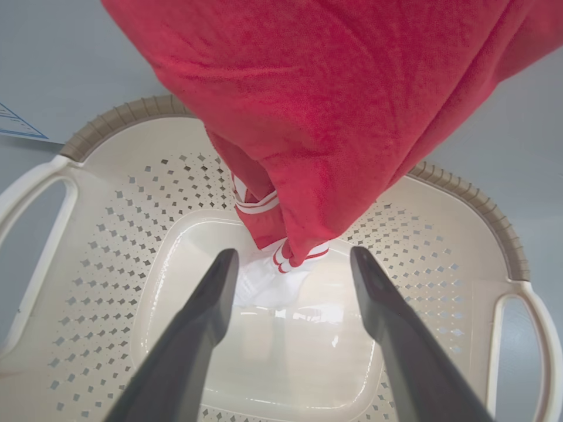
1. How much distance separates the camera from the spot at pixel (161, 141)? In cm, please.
17 cm
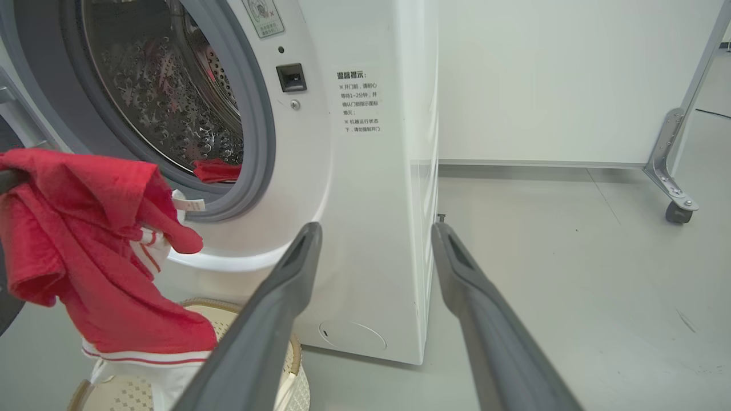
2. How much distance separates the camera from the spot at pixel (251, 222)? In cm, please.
31 cm
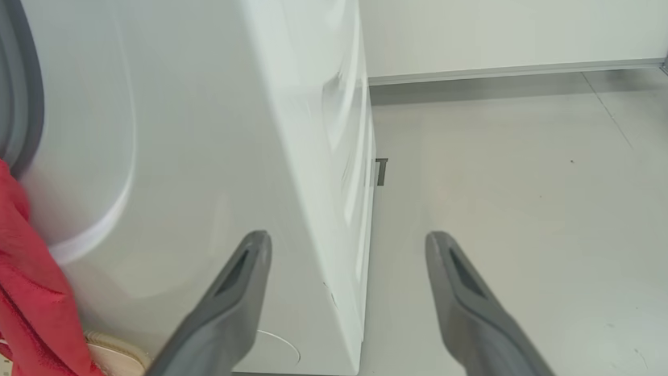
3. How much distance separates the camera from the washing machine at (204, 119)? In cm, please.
20 cm
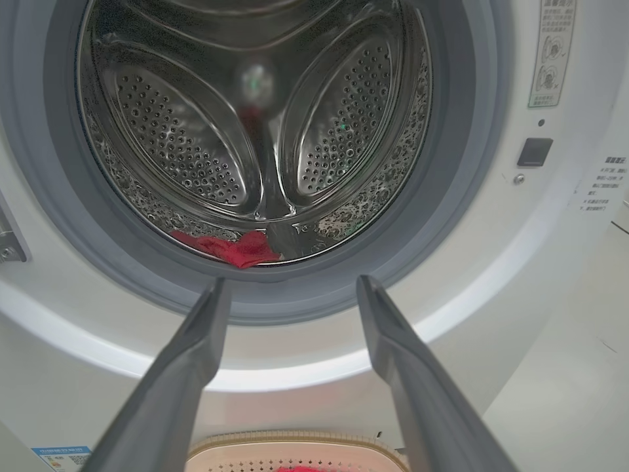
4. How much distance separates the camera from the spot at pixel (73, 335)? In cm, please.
23 cm
